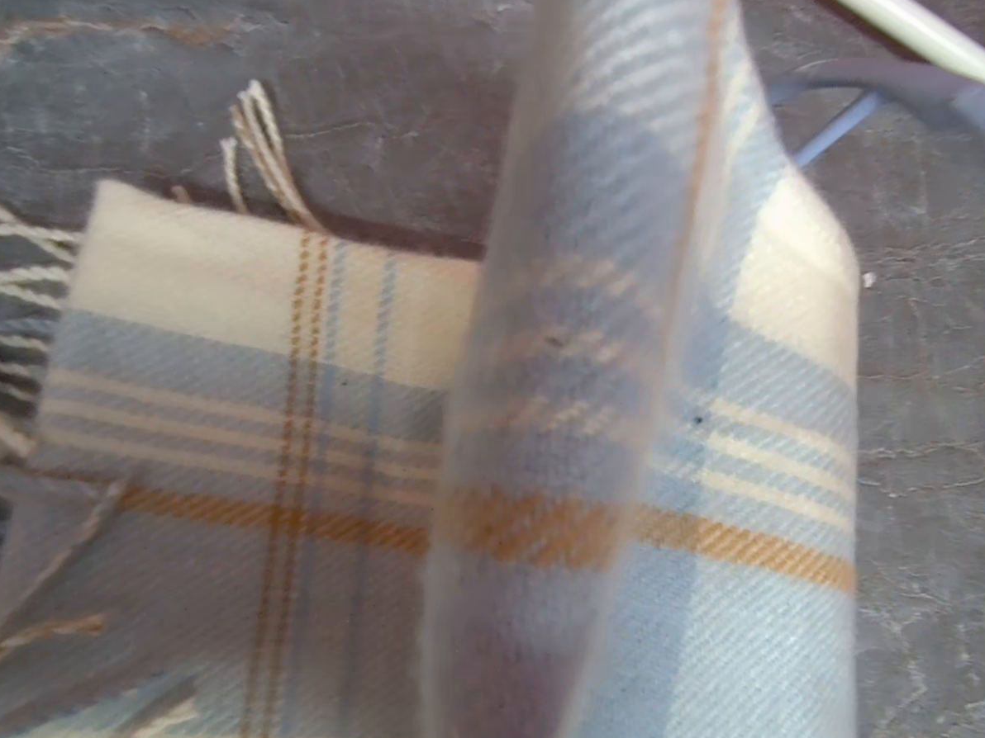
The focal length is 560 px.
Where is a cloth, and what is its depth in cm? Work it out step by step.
Pixel: (263, 353)
Edge pixels: (36, 434), (854, 434)
Apparent span = 854 - 36 = 818 px
True span ≈ 22.1 cm
Depth = focal length × true span / apparent span = 560 × 22.1 / 818 = 15.1 cm
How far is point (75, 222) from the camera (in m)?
0.18
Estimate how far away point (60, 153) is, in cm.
18.5
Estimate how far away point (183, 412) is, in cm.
15.2
